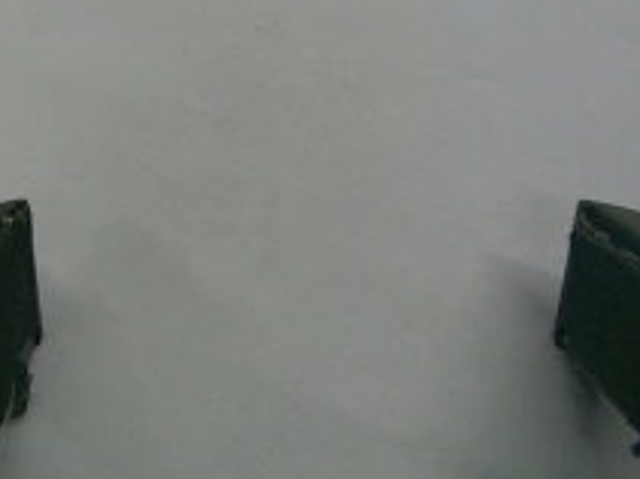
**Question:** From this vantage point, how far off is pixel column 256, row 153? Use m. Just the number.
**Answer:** 0.132

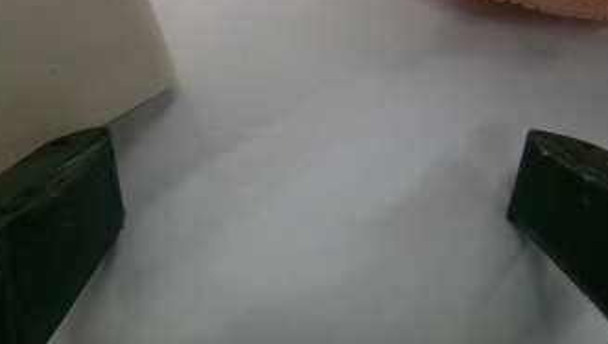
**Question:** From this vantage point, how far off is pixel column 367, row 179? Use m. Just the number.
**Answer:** 0.102

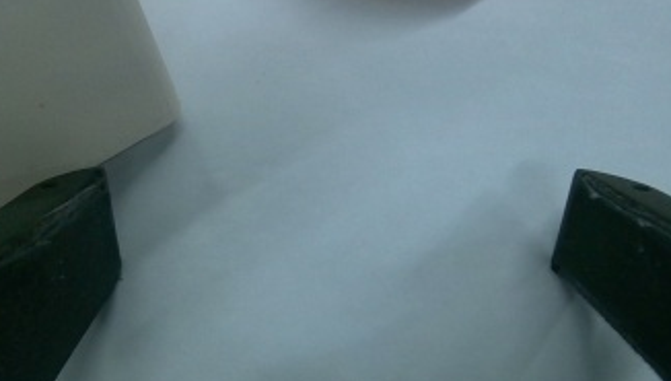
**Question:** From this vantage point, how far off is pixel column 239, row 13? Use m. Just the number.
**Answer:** 0.123

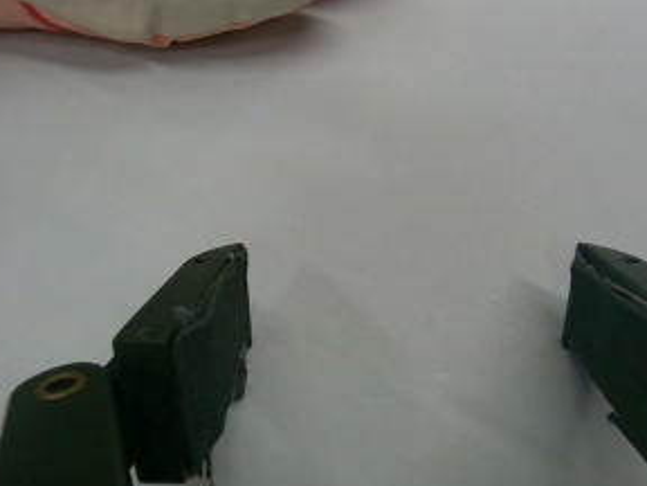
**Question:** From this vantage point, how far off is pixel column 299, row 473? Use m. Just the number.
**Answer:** 0.096

